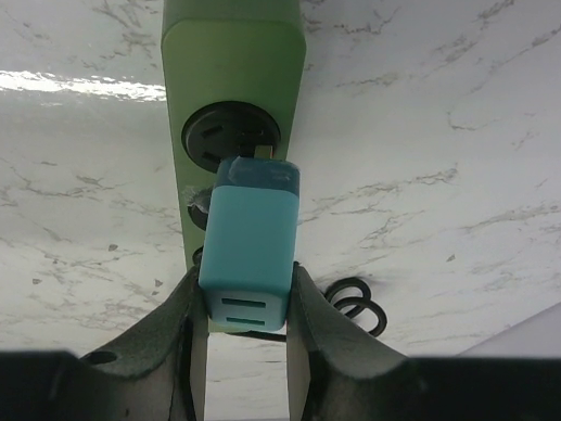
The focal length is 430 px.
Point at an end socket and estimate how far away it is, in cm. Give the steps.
Position in the image: (229, 132)
Edge pixels: (182, 146), (275, 121)
Size in pixels = √((275 − 182)² + (146 − 121)²) = 96 px
True size ≈ 3.6 cm
Distance = focal length × true size / size in pixels = 430 × 3.6 / 96 = 16.1 cm
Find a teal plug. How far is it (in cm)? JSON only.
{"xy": [247, 243], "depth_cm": 11.9}
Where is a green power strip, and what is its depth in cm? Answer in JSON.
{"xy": [231, 56], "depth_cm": 13.2}
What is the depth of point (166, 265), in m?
0.310
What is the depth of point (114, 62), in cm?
16.5
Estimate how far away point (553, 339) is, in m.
0.431
